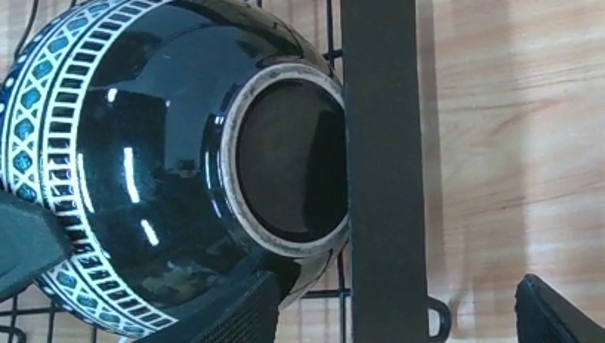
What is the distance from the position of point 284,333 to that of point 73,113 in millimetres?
151

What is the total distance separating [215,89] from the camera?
16.9 cm

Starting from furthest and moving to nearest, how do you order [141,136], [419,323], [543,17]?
[543,17] → [419,323] → [141,136]

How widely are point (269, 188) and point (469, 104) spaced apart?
103mm

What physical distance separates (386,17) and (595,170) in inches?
3.46

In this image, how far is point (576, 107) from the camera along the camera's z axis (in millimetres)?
213

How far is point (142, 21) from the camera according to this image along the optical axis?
176 mm

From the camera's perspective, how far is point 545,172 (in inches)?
8.54

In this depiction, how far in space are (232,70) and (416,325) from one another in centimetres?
9.0

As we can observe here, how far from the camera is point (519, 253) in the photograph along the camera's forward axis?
21.9 cm

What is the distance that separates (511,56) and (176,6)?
0.12m

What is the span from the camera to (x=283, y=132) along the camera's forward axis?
0.579ft

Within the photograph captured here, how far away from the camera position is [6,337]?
15.97 inches

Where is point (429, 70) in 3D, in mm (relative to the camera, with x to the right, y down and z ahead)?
(51, -40, 251)

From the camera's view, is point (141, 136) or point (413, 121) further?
point (413, 121)

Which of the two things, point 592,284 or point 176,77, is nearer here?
point 176,77

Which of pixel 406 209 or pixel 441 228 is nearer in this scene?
pixel 406 209

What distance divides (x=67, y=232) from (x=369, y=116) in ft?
0.28

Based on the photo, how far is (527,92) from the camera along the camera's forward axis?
0.737 feet

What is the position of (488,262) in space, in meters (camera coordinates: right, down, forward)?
(0.069, 0.033, 0.226)

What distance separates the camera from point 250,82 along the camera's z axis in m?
0.17

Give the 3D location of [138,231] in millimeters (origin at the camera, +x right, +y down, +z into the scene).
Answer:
(-39, 15, 164)

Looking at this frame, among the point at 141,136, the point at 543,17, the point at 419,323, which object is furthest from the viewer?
the point at 543,17
